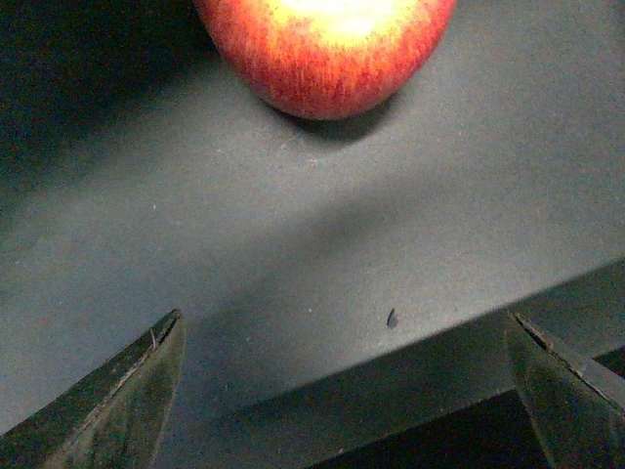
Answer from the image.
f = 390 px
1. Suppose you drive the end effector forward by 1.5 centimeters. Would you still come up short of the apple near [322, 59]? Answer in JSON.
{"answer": true}
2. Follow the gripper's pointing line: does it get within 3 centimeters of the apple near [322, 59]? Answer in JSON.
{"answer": false}
